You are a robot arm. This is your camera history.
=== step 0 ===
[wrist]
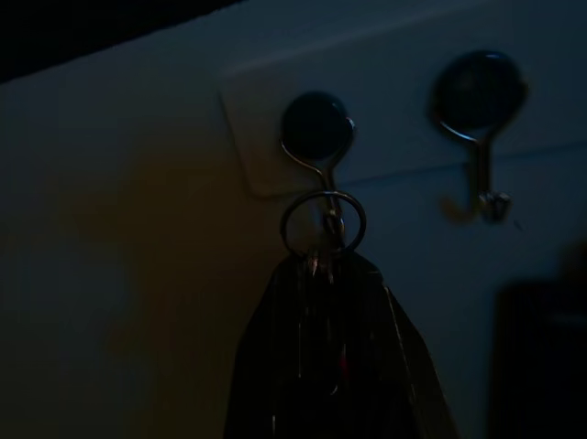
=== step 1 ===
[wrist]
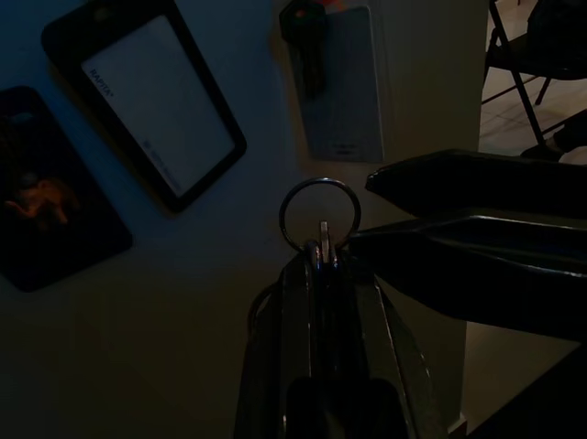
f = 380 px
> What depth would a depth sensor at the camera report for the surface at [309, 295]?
8.3 centimetres
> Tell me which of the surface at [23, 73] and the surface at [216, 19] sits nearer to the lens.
The surface at [23, 73]
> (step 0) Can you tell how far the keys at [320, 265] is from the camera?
9.7 centimetres
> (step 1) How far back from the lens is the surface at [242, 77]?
21.7 centimetres
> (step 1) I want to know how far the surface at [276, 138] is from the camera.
24.5 centimetres
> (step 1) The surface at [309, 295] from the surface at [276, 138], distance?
17.7 centimetres
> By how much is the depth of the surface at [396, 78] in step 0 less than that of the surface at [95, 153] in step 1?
9.9 centimetres
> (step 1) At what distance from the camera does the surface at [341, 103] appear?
21.1 centimetres
